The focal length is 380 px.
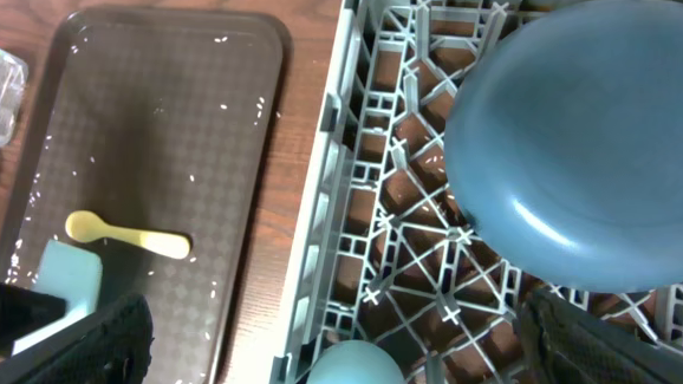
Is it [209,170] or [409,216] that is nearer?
[409,216]

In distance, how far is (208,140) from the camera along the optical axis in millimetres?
399

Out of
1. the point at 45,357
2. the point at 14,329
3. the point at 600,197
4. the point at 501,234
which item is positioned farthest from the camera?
the point at 14,329

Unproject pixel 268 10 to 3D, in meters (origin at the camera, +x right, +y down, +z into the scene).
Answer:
(-0.079, -0.197, 0.406)

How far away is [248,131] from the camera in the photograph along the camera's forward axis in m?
0.39

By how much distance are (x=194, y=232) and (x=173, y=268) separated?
44 mm

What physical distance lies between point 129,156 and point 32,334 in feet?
0.63

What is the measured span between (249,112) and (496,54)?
0.24m

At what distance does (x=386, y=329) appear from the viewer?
1.098ft

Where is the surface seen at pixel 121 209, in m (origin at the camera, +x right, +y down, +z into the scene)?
(-0.241, 0.019, 0.409)

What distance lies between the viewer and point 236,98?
0.40 m

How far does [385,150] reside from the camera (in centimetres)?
34.5

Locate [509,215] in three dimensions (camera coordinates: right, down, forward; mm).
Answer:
(104, 15, 241)

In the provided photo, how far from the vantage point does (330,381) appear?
24.0cm

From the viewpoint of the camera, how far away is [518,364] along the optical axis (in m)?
0.31

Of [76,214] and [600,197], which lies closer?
[600,197]

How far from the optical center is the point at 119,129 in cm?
42.2

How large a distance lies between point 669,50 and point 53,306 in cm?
46.5

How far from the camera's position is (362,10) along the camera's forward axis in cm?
30.7

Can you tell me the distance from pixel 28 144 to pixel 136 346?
49.0 centimetres

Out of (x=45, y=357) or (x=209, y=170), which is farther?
(x=209, y=170)

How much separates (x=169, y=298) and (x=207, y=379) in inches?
3.47

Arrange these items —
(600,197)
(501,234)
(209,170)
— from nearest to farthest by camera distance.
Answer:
(600,197), (501,234), (209,170)
